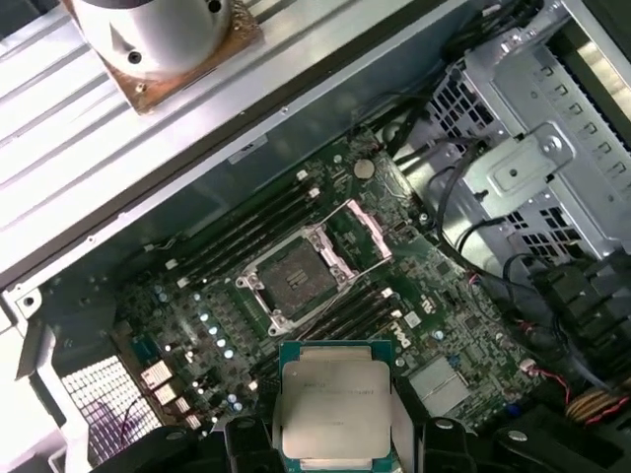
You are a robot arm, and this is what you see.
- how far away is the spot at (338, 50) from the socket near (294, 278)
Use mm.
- Somewhere around 208 mm.
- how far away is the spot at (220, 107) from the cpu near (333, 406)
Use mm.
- Somewhere around 347 mm.
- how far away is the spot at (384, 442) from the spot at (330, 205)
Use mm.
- Somewhere around 258 mm.
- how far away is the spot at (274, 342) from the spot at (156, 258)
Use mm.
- Somewhere around 138 mm.
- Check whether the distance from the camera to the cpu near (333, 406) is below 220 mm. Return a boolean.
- true
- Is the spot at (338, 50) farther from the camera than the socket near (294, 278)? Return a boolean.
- false
